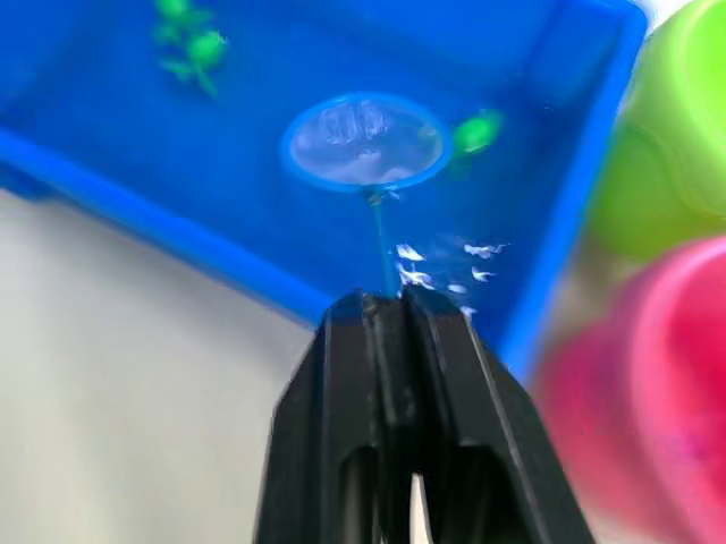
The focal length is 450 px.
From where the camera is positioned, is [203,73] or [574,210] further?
[203,73]

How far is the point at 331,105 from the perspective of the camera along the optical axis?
226mm

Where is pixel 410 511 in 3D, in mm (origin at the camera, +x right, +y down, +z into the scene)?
(7, 35, 64)

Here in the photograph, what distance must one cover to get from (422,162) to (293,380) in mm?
164

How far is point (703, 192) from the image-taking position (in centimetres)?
17.0

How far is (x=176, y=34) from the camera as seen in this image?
24.9 cm

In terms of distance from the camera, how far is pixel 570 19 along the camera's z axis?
0.21m

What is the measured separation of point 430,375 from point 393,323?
0.01 metres

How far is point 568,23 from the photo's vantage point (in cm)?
21.2

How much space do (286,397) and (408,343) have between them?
21 millimetres

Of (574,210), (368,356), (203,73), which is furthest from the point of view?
(203,73)

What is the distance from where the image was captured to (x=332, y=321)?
0.228 feet

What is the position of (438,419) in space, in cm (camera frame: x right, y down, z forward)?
(1.0, 2.1, 6.0)

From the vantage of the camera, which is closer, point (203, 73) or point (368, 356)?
point (368, 356)

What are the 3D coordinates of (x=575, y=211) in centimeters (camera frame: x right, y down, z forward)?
(7.6, -2.0, 16.0)

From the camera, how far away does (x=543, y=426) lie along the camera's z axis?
0.06 meters

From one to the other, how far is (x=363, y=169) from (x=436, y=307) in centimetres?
14.8

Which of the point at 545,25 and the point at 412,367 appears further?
the point at 545,25

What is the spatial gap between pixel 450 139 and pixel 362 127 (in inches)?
1.74

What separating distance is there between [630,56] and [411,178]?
0.358 ft

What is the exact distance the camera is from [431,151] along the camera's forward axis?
0.21 meters

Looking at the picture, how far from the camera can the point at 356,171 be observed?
0.687 ft

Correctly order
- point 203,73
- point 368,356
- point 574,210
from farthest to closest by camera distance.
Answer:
point 203,73 → point 574,210 → point 368,356
